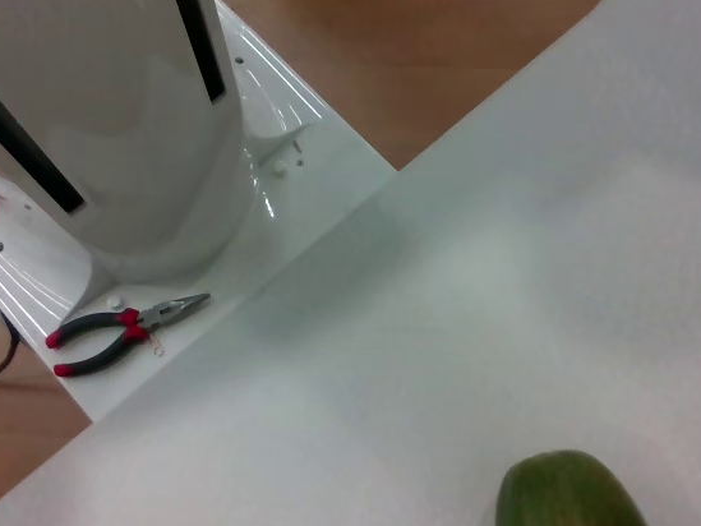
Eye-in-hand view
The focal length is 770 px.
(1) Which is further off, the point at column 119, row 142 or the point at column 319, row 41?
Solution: the point at column 319, row 41
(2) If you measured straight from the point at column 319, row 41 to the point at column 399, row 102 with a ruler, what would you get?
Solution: 13.6 centimetres
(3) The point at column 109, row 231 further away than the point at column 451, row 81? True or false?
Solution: false
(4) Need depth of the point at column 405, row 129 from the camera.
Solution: 100.2 centimetres
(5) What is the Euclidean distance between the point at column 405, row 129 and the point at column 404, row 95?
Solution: 4.8 centimetres
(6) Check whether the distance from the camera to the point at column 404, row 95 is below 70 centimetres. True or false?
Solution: false
